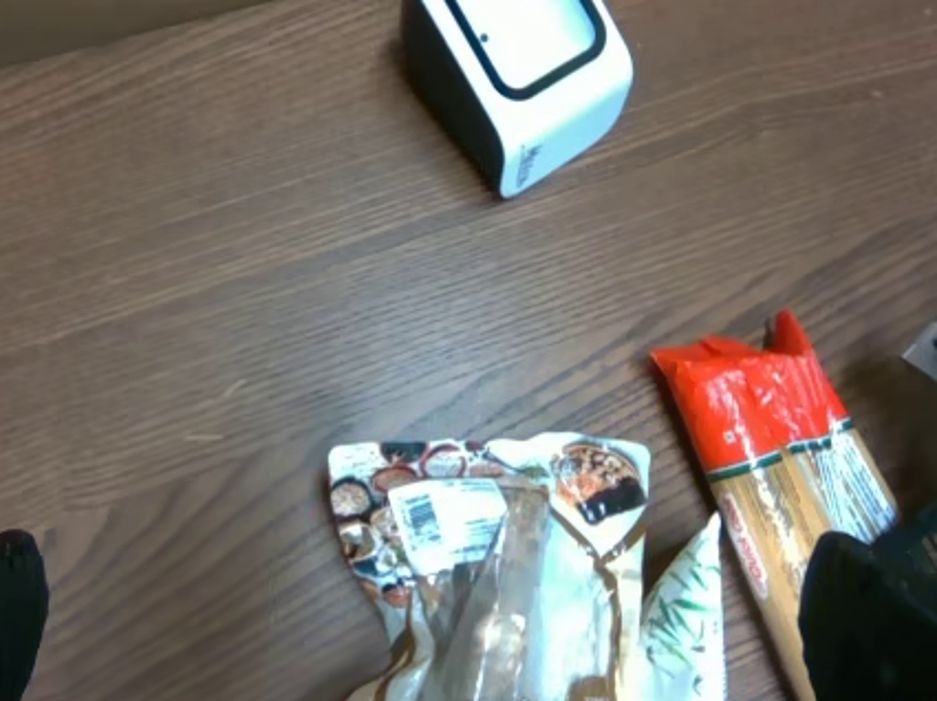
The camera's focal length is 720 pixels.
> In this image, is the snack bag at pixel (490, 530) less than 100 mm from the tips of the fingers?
no
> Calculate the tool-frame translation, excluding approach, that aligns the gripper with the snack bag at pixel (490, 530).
right by 34 mm, then down by 149 mm
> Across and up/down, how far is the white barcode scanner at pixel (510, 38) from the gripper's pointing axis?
right by 48 mm, then up by 42 mm
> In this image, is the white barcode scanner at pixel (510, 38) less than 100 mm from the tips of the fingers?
no
